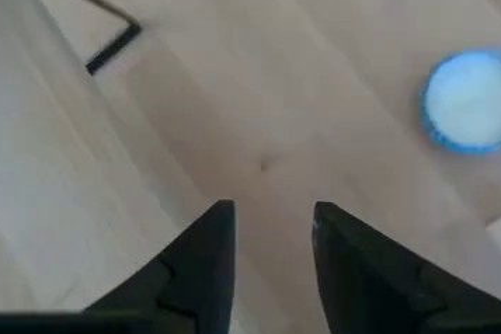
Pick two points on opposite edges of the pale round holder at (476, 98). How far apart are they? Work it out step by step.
Physical span ≈ 6.0 cm
Opposite edges: (476, 49), (476, 153)
Span in pixels = 153 - 49 = 104 px
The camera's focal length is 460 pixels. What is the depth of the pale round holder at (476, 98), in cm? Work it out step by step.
Distance = focal length * physical span / span in pixels = 460 * 6.0 / 104 = 26.5 cm
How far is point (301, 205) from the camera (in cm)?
32.2
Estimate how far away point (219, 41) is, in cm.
34.0
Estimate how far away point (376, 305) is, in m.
0.070
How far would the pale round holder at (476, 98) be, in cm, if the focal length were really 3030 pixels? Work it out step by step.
Distance = focal length * physical span / span in pixels = 3030 * 6.0 / 104 = 174.8 cm
